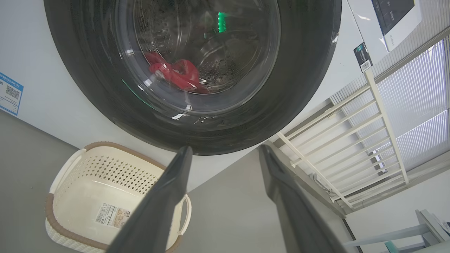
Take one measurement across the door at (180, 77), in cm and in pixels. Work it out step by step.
Real span ≈ 46.5 cm
Edges: (72, 77), (323, 77)
Span in the image = 323 − 72 = 251 px
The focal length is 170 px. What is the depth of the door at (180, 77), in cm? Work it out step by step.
Depth = focal length × real span / span in the image = 170 × 46.5 / 251 = 31.5 cm
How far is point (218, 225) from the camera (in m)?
0.688
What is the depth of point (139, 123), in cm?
37.3
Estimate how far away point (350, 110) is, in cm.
145.3
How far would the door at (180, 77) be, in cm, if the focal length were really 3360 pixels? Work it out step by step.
Depth = focal length × real span / span in the image = 3360 × 46.5 / 251 = 622.5 cm
